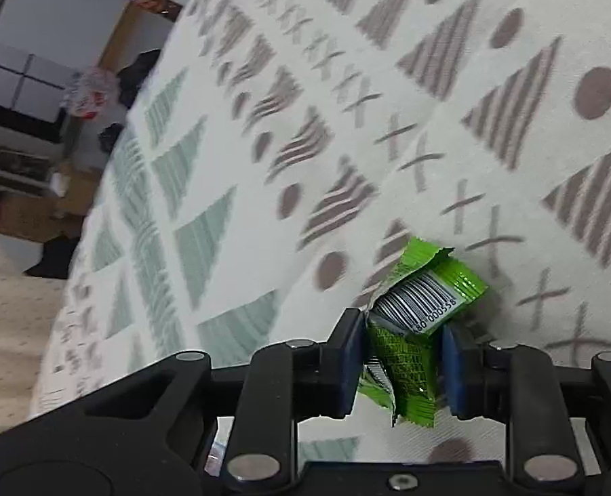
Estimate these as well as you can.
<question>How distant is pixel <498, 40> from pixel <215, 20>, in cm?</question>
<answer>26.9 cm</answer>
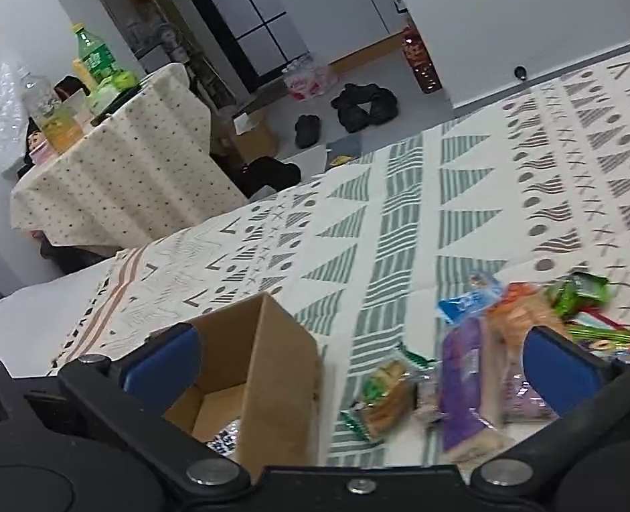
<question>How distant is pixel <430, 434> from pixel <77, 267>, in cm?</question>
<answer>159.5 cm</answer>
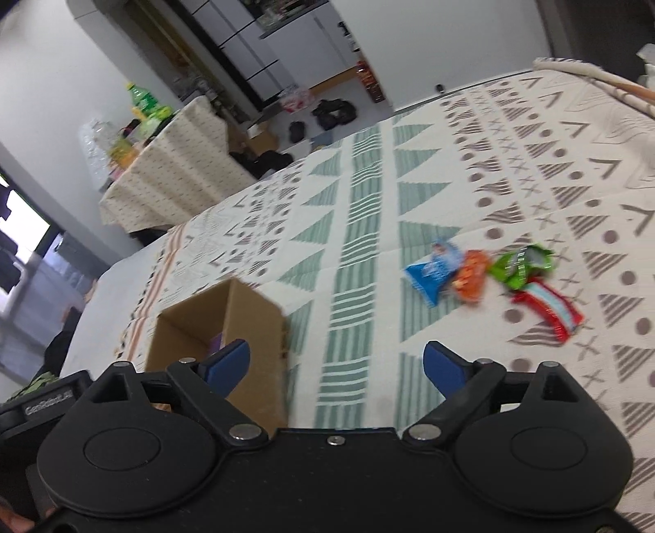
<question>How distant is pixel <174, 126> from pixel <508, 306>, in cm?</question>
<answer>101.0 cm</answer>
